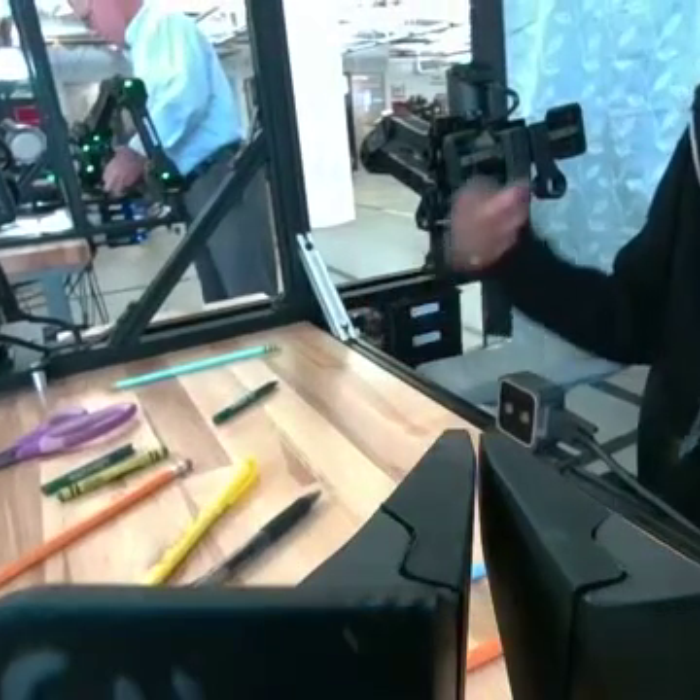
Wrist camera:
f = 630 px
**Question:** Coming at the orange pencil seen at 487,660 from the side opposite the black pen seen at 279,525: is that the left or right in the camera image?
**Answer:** Right.

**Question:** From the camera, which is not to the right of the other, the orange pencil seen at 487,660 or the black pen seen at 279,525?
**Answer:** The black pen.

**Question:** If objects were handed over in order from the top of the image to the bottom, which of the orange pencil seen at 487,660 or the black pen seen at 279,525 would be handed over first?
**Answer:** The black pen.

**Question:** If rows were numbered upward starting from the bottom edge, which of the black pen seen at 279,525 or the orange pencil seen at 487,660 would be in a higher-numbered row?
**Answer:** The black pen.

